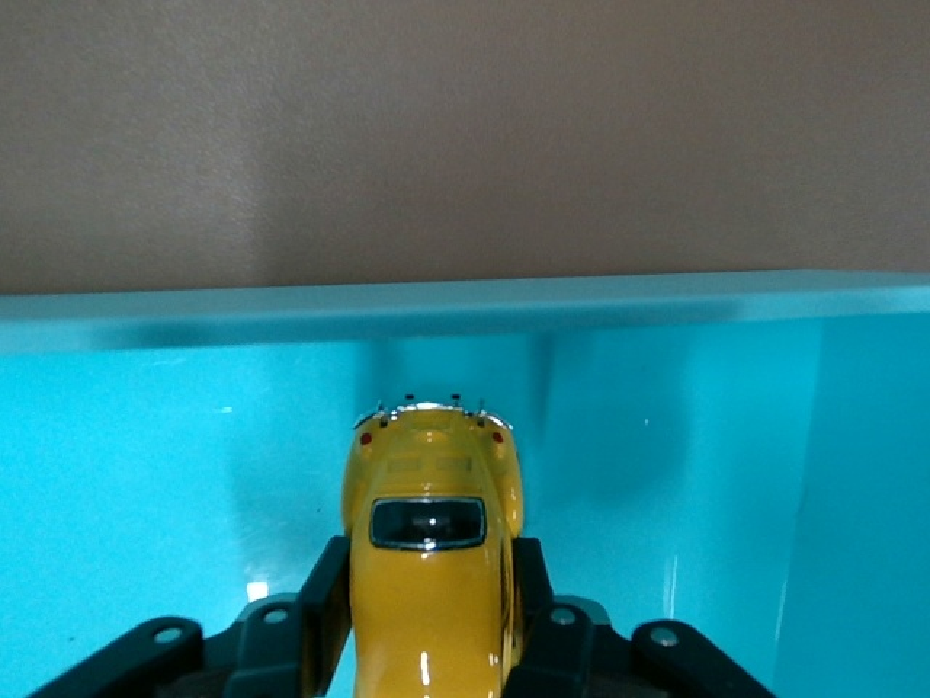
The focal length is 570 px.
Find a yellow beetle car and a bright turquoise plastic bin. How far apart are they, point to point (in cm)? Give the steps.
Yellow beetle car: at (430, 487), depth ≈ 12.9 cm
Bright turquoise plastic bin: at (724, 428), depth ≈ 19.8 cm
Offset across the image ≈ 9.9 cm
Depth offset = 19.8 − 12.9 = 6.9 cm
Straight-line distance = √(offset across the image² + depth offset²) = √(9.9² + 6.9²) = 12.1 cm
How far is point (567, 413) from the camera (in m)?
0.183
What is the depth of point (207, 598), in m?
0.179
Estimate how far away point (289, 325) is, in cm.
11.6
